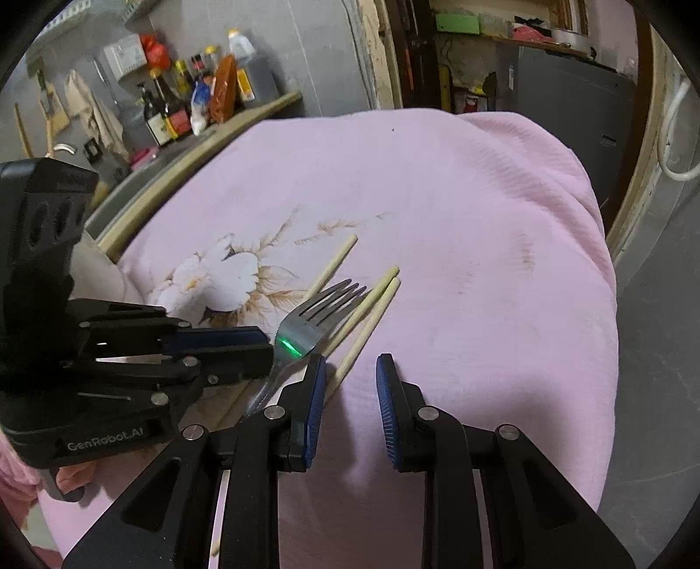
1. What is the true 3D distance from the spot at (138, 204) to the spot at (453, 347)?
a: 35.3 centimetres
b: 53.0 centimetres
b: 53.0 centimetres
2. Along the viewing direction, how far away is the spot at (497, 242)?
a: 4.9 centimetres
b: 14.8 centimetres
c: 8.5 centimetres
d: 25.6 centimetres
b: 14.8 centimetres
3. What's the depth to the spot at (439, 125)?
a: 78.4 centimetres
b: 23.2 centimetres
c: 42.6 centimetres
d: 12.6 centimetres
b: 23.2 centimetres
